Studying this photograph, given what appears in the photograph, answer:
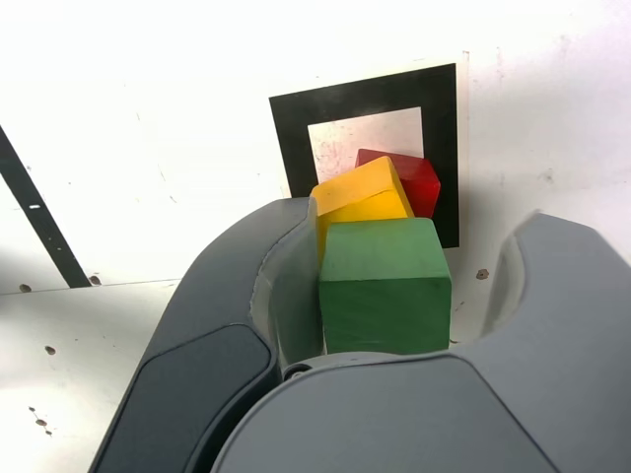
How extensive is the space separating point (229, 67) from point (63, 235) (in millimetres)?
172

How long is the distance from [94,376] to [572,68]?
0.41 meters

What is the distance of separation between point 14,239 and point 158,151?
143mm

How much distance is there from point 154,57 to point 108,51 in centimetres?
2.6

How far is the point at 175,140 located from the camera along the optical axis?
0.23 metres

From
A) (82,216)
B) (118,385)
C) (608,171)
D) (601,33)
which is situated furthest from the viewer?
(118,385)

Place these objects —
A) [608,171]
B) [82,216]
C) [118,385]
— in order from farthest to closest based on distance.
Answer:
[118,385]
[82,216]
[608,171]

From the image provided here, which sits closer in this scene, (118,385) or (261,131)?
(261,131)

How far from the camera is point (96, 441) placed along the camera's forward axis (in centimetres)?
39.4

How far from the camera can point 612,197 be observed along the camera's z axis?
0.21 meters

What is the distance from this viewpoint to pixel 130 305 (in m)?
0.29

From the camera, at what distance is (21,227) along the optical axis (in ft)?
0.89

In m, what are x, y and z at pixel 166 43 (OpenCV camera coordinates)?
(-0.077, -0.102, 0.201)

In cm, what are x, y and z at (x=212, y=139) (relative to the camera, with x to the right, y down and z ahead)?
(-5.8, -5.7, 22.3)

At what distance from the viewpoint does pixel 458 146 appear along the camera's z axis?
0.21 meters

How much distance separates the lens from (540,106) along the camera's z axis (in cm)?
19.4

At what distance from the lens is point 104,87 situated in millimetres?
216

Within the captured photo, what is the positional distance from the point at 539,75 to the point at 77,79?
0.810ft

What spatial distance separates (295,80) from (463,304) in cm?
17.7

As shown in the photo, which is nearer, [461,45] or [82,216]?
[461,45]

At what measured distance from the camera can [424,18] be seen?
0.597 ft

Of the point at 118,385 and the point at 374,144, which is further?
the point at 118,385

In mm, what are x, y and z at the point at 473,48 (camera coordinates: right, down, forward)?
(78, -92, 186)
